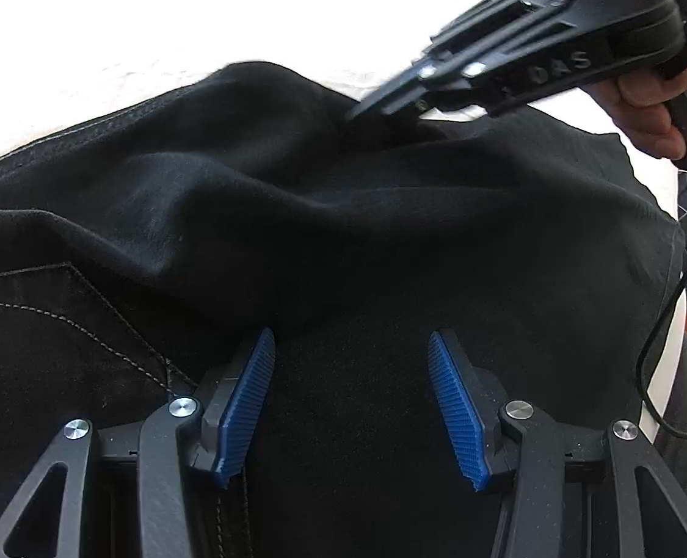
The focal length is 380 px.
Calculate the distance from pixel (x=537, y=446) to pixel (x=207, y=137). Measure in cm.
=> Roughly 15.6 centimetres in a straight line.
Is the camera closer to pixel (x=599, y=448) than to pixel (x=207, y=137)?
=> yes
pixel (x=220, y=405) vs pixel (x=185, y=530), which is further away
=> Pixel (x=220, y=405), I'd say.
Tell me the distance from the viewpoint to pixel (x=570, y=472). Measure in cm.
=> 6.4 centimetres, roughly.
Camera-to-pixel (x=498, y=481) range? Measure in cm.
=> Approximately 6.4 centimetres.
